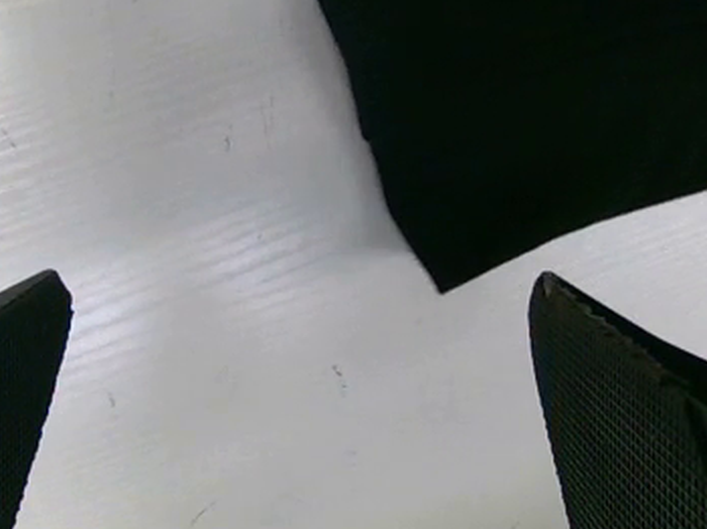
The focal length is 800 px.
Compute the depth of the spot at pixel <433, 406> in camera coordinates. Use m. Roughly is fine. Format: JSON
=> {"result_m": 0.33}
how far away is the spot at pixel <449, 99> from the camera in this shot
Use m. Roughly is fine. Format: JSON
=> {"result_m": 0.28}
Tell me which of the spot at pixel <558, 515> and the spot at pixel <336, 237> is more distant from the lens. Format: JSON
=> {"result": "spot at pixel <558, 515>"}
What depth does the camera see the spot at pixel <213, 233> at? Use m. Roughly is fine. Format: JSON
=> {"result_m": 0.27}
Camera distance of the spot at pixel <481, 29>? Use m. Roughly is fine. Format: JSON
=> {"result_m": 0.27}
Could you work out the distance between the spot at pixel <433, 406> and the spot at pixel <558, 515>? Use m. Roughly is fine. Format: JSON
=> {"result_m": 0.10}
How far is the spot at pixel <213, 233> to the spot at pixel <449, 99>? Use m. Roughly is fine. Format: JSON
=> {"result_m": 0.09}
